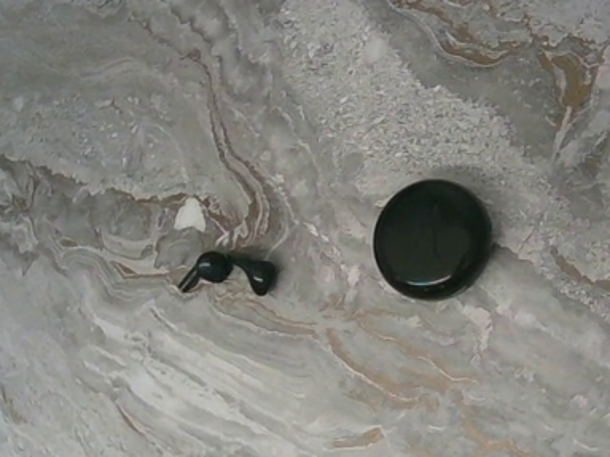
How far is point (454, 443) located from the round black disc at (432, 239)?
Answer: about 0.082 m
How far is point (276, 246) located from point (292, 70)?
Answer: about 0.088 m
How far is point (383, 395) located from point (19, 201)?
Answer: about 0.281 m
How far is point (430, 454) located from point (352, 441)?
Answer: about 0.036 m
depth check: the round black disc at (432, 239) vs point (276, 246), which is farther
Answer: point (276, 246)
Please report the distance between the lens and point (292, 70).
Answer: about 0.320 m
